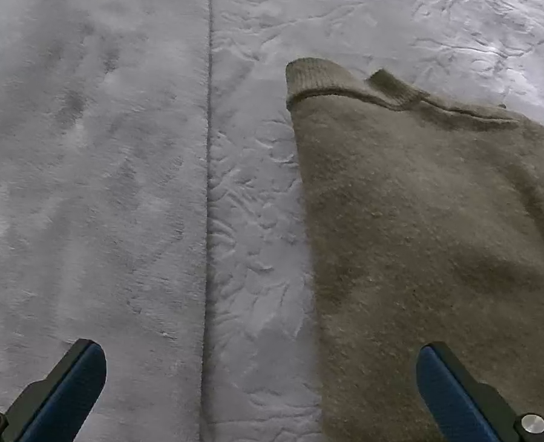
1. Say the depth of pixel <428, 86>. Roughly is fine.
~10in.
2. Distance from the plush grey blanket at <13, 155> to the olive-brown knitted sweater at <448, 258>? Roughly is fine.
~11in.
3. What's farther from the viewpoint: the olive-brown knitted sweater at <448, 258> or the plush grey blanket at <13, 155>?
The plush grey blanket.
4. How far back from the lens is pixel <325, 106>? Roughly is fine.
~8in.
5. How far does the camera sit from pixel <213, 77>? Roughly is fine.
~9in.
